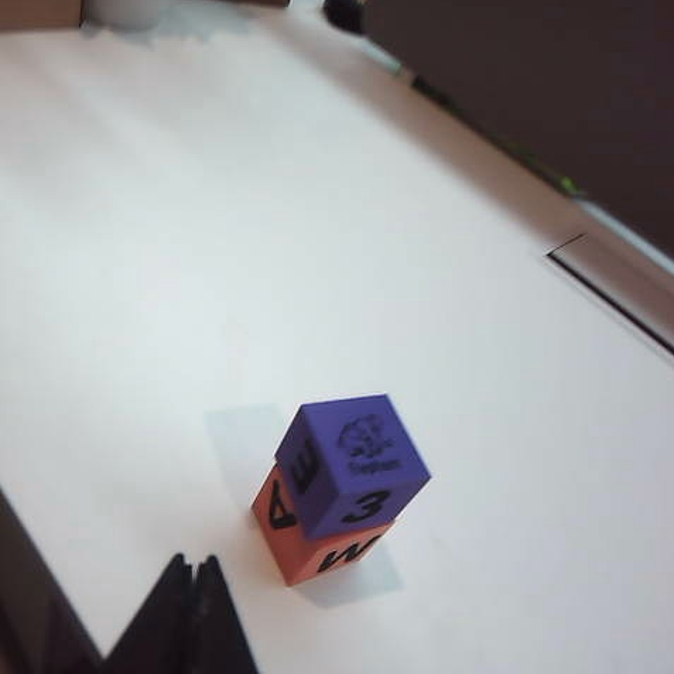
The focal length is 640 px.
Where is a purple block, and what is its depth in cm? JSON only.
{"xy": [351, 462], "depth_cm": 29.5}
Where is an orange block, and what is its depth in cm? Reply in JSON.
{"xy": [300, 557], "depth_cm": 33.1}
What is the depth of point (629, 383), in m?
0.551
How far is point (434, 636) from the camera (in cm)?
35.6
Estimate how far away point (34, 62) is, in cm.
65.0
